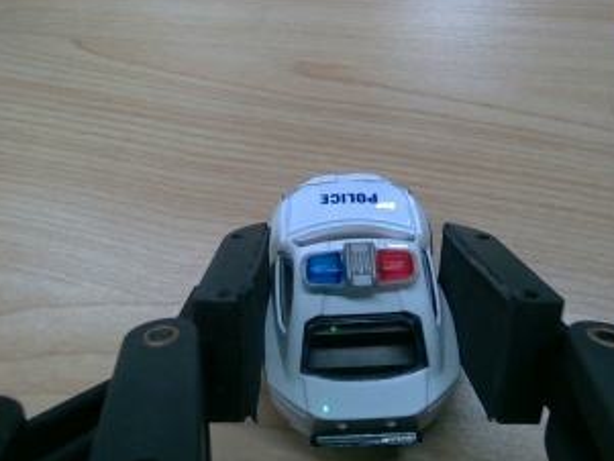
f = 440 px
Q1. The white toy police car at column 349, row 221 — depth? No need to be exact. Spell it out.
A1. Three inches

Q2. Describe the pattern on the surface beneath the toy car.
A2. The surface has a light brown wood grain pattern with darker streaks.

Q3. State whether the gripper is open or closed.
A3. The gripper is partly open, with one jaw on each side of the toy car.

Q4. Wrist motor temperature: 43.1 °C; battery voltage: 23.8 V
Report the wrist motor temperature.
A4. 43.1 °C

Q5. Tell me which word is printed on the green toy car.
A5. The toy car is white rather than green, and the word printed on it is POLICE.

